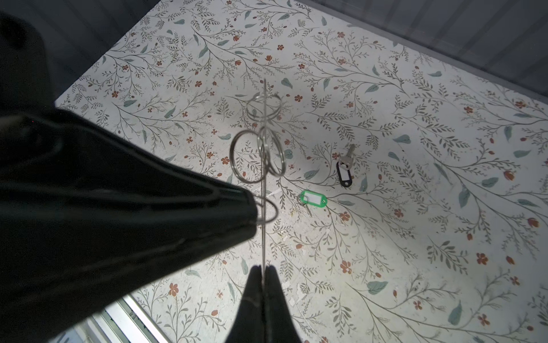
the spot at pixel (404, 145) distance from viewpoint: 0.366 meters
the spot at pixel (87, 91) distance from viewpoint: 0.479 meters
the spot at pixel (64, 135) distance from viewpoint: 0.062 meters
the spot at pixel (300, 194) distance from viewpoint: 0.353 meters
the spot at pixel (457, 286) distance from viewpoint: 0.293 meters
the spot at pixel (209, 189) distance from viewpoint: 0.066 meters
